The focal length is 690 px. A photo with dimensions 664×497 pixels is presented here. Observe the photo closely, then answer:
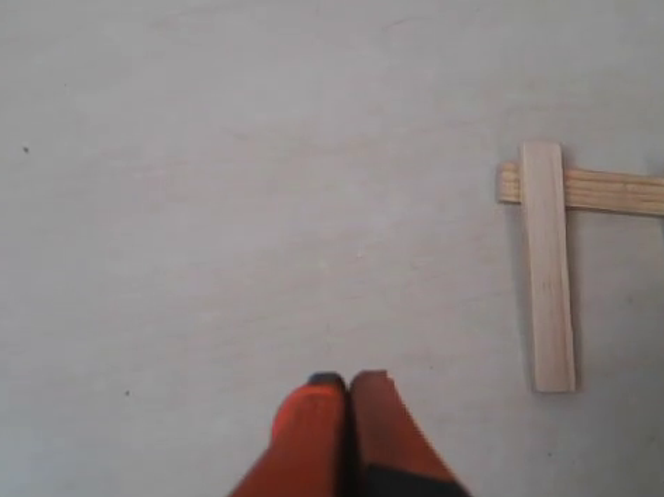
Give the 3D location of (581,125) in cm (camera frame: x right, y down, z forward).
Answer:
(12.2, -6.0, 33.7)

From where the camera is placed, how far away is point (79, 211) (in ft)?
0.950

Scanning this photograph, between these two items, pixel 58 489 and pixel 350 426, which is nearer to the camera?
pixel 350 426

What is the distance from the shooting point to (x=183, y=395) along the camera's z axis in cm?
27.9

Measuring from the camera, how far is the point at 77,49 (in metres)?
0.305

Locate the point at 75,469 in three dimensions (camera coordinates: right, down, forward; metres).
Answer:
(-0.097, 0.084, 0.267)

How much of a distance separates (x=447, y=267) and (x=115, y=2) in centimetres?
19.1

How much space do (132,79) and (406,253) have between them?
0.470 feet

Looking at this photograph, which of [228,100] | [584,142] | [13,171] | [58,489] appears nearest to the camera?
[58,489]

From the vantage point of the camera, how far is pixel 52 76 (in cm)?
30.1

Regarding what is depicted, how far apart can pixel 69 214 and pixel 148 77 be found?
70 mm

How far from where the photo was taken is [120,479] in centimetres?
26.9

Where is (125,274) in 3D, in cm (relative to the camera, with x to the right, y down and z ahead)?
(-8.5, 1.1, 28.6)

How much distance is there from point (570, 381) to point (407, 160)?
0.121m

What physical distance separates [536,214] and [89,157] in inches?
7.86

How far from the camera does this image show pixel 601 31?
1.152 feet

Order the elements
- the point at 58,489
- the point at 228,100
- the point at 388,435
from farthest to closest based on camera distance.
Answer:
the point at 228,100, the point at 58,489, the point at 388,435

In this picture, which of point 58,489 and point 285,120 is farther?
point 285,120

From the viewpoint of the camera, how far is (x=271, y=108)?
31.3 centimetres

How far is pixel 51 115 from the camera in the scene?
0.973 ft

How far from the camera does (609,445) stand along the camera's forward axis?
30.1cm

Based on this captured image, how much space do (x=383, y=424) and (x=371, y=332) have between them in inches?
7.92

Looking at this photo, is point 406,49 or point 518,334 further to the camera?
point 406,49
